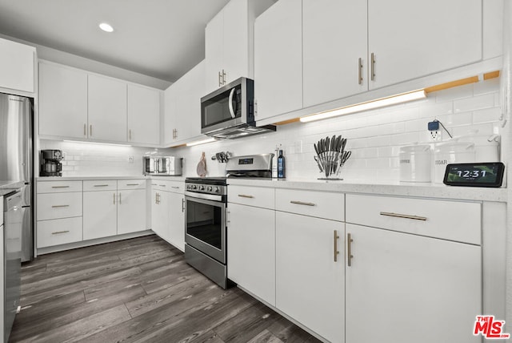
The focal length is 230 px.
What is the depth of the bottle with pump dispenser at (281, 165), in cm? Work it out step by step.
Opposite edges: (280, 149), (281, 178)
Physical span ≈ 27.4 cm
Apparent span = √((281 − 280)² + (178 − 149)²) = 29 px
Distance = focal length × physical span ÷ apparent span = 230 × 27.4 ÷ 29 = 217.3 cm
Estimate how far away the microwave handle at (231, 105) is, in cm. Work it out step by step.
Opposite edges: (232, 88), (232, 118)
Physical span ≈ 27.6 cm
Apparent span = 118 − 88 = 30 px
Distance = focal length × physical span ÷ apparent span = 230 × 27.6 ÷ 30 = 211.6 cm
